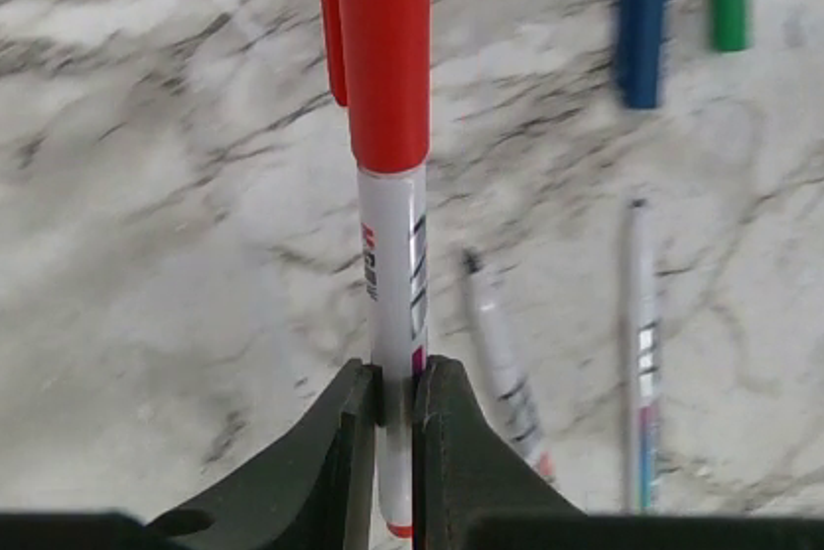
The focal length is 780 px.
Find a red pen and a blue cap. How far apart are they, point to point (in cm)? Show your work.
Red pen: at (389, 192), depth ≈ 10.7 cm
Blue cap: at (641, 34), depth ≈ 21.7 cm
Offset in the image plane ≈ 8.6 cm
Depth offset = 21.7 − 10.7 = 11.0 cm
Total distance = √(offset in the image plane² + depth offset²) = √(8.6² + 11.0²) = 14.0 cm
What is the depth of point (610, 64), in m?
0.225
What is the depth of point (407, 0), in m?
0.088
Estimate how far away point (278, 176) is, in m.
0.193
